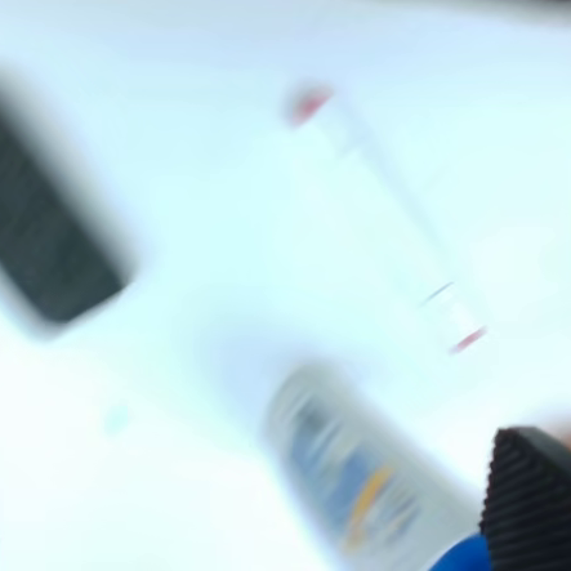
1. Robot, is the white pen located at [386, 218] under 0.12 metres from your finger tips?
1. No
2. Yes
1
